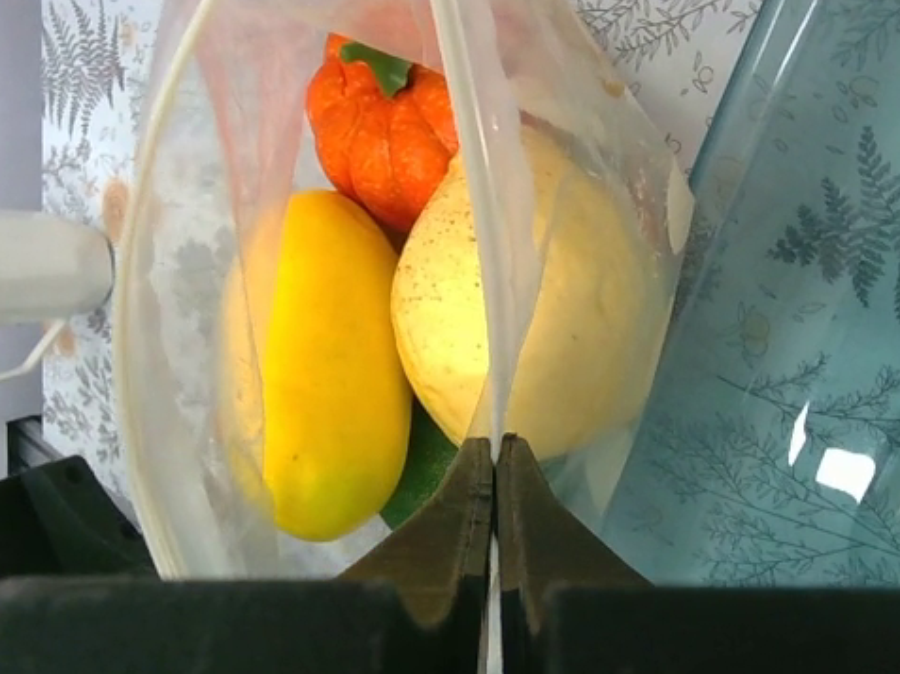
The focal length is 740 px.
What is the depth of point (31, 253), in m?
0.492
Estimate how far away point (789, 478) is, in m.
0.284
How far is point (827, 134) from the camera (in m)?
0.260
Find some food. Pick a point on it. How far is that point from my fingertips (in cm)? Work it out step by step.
Where the fingertips would meet: pixel (497, 457), depth ≈ 14.9 cm
Food: pixel (308, 295), depth ≈ 21.3 cm
Ahead = object depth - fingertip depth = 21.3 - 14.9 = 6.4 cm
Right of the fingertips ≈ -5.5 cm
Down from the fingertips ≈ -3.8 cm
Distance = sqrt(ahead^2 + right^2 + down^2) = sqrt(6.4^2 + (-5.5)^2 + (-3.8)^2) = 9.3 cm
